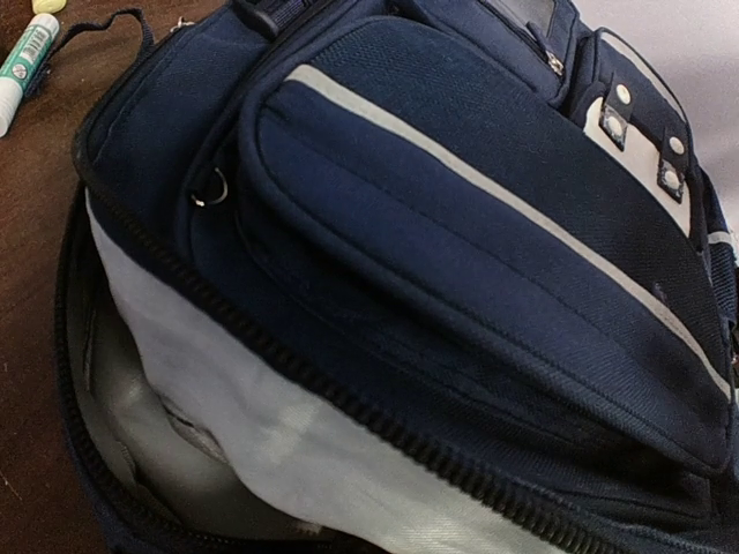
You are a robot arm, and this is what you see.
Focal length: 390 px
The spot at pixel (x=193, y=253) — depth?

Looks like 8.4 centimetres.

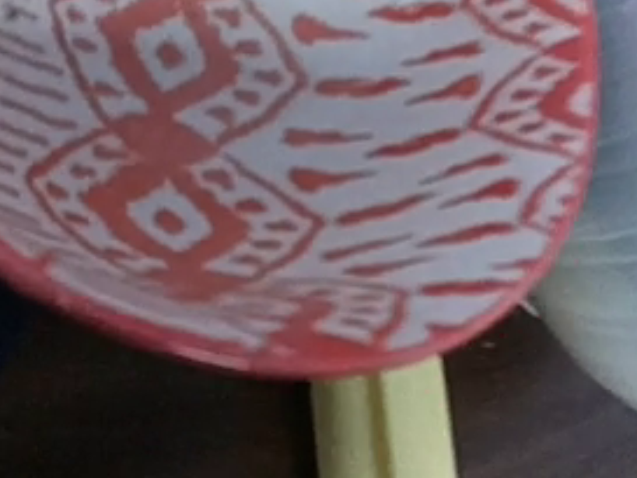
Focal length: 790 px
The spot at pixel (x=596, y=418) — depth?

Looks like 19.6 centimetres.

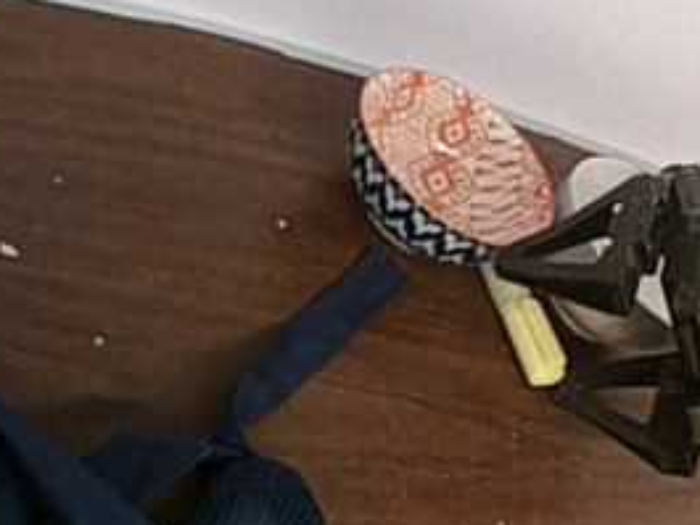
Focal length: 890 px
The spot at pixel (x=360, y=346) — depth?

Looks like 41.6 centimetres.

